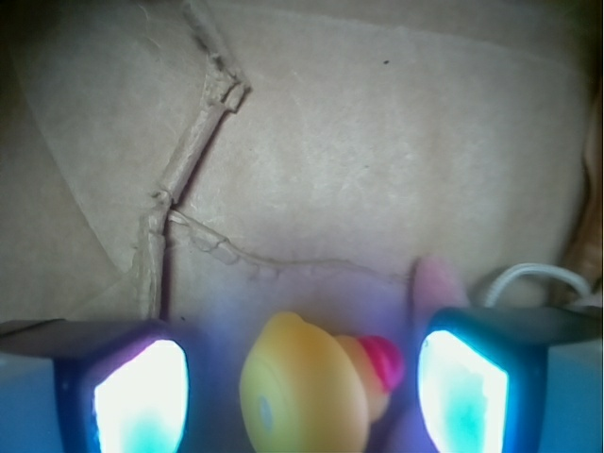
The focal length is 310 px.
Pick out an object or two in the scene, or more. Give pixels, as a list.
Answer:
- yellow duck (307, 387)
- torn brown paper floor (377, 160)

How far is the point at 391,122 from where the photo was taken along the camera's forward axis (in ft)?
0.29

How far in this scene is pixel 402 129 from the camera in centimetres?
8.9

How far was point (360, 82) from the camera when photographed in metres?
0.09
